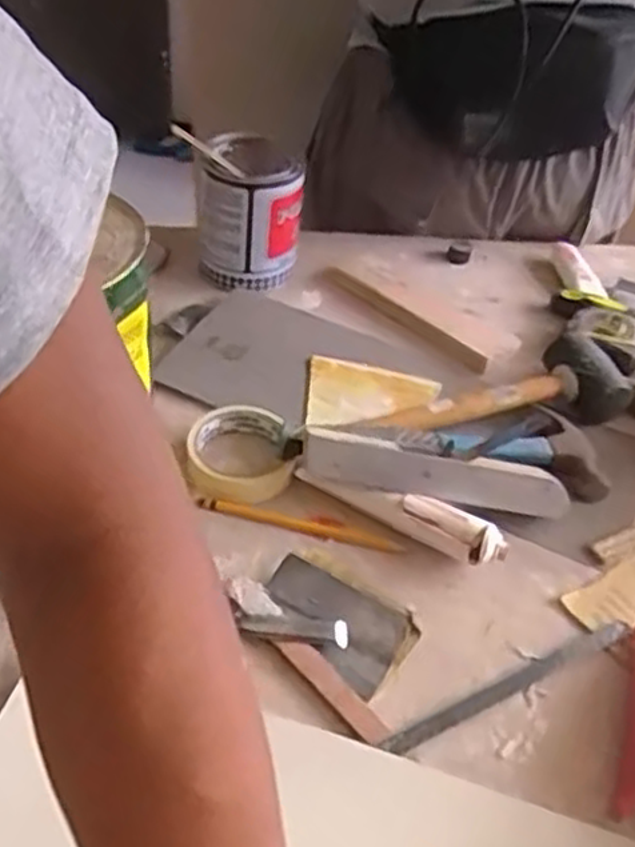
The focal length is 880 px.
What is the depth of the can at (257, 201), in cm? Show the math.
Edges: (250, 133), (250, 290)
True span: about 16.3 cm
Span in pixels = 290 - 133 = 157 px
Distance from the camera = focal length * true span / span in pixels = 880 * 16.3 / 157 = 91.4 cm
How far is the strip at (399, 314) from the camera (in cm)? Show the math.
Edges: (337, 266), (488, 364)
True span: about 18.2 cm
Span in pixels = sqrt((488 - 337)^2 + (364 - 266)^2) = 180 px
Distance from the camera = focal length * true span / span in pixels = 880 * 18.2 / 180 = 89.0 cm
